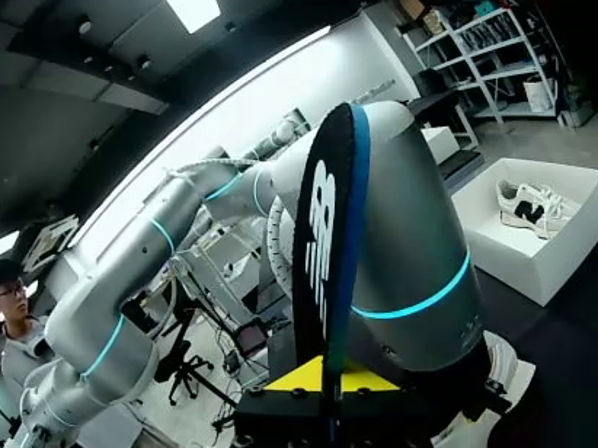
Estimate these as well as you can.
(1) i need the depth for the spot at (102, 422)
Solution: approx. 856 mm
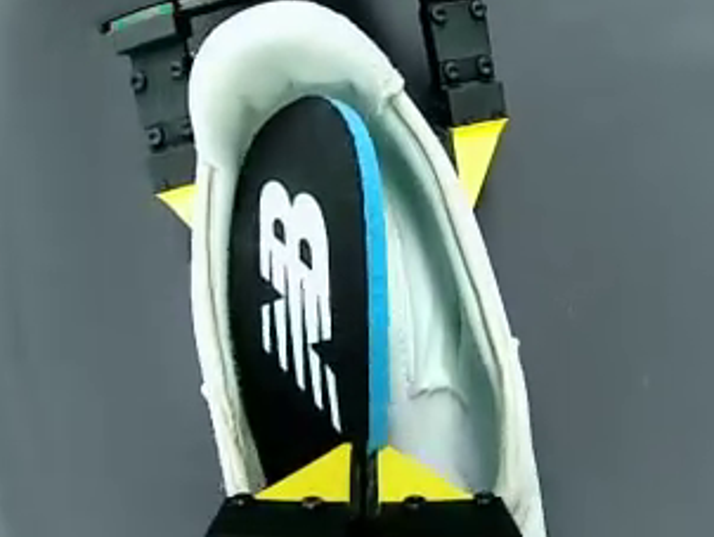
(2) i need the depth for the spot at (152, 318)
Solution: approx. 209 mm
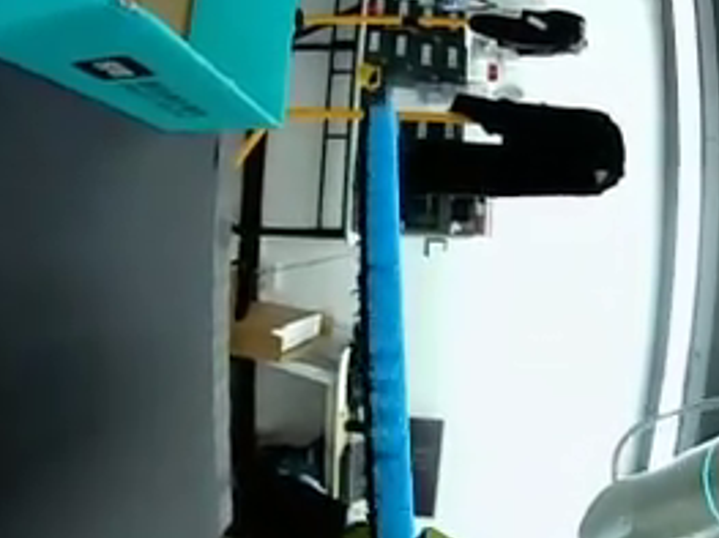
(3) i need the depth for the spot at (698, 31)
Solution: approx. 2633 mm
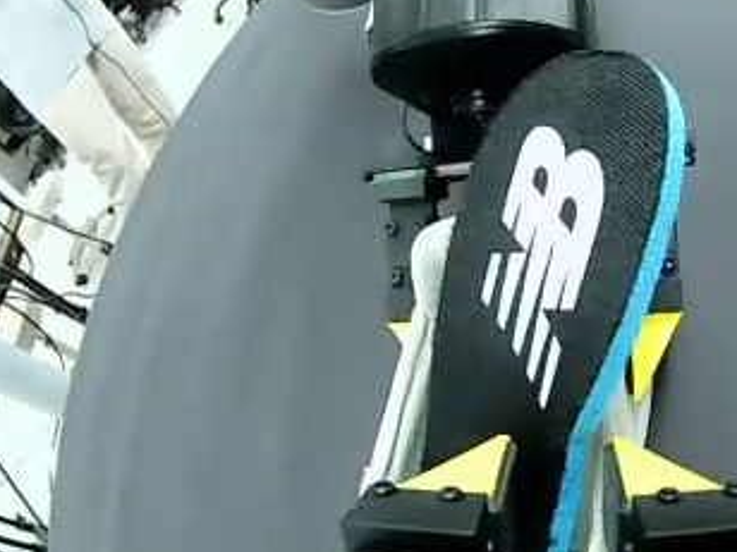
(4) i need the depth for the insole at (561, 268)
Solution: approx. 96 mm
